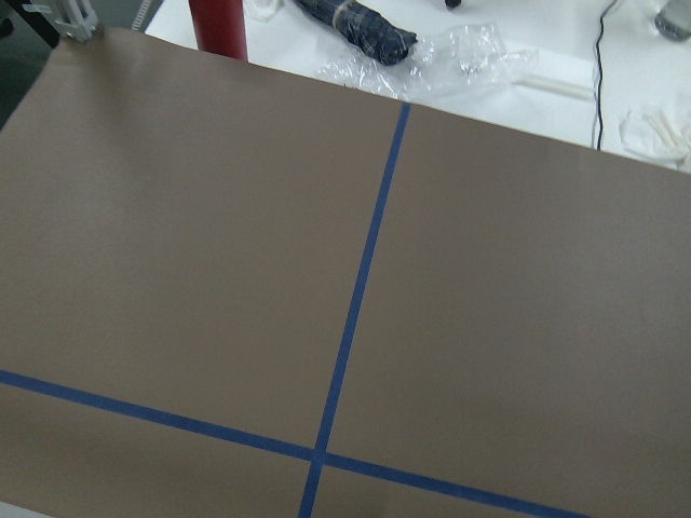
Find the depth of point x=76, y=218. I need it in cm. It's about 47.9 cm away.
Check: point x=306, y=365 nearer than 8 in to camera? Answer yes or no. no
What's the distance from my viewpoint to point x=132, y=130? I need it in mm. Its depth is about 524 mm.
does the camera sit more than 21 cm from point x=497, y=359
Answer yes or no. yes
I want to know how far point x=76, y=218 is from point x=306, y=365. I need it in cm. ~26.2 cm
